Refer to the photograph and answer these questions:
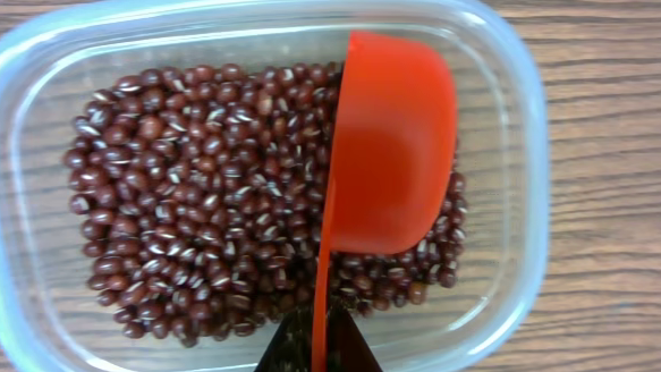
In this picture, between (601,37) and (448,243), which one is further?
(601,37)

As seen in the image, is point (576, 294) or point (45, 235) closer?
point (45, 235)

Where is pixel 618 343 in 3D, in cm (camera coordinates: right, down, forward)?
(16.1, 8.8, 20.5)

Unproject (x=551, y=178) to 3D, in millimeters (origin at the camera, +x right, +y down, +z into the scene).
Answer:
(113, -4, 189)

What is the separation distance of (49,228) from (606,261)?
0.279 metres

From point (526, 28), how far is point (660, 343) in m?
0.191

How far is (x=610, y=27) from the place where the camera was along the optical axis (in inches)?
7.16

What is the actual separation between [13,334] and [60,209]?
3.15 inches

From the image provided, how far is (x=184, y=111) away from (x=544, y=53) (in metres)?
0.168

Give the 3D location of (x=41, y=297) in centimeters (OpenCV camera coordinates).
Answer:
(-13.3, 5.1, 16.6)

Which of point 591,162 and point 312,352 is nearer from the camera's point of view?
point 312,352

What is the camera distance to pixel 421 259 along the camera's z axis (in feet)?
0.443

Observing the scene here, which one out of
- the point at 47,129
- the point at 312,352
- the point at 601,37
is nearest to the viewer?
the point at 312,352

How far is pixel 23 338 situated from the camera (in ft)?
0.322

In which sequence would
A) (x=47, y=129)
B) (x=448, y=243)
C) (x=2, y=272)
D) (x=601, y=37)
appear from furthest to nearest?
1. (x=601, y=37)
2. (x=47, y=129)
3. (x=448, y=243)
4. (x=2, y=272)

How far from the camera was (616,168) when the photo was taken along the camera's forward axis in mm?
192

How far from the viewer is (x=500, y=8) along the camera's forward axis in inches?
6.86

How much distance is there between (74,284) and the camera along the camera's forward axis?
168 mm

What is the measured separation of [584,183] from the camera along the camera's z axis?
191mm

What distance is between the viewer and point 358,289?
13.3cm

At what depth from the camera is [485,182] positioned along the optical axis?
18.4cm

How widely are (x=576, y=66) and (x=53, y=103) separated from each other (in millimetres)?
244

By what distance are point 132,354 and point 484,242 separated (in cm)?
18.2
